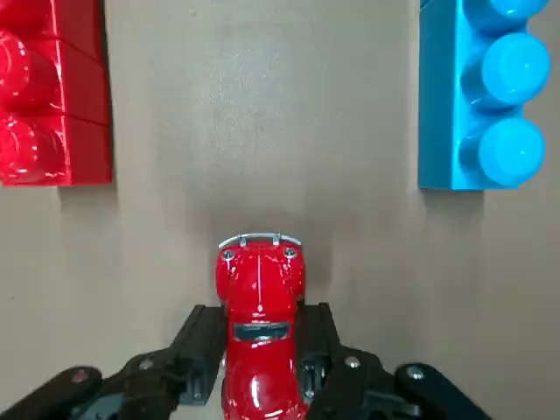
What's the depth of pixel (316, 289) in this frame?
0.191 m
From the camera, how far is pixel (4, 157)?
0.130 m
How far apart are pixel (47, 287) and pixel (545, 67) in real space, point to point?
0.259 m
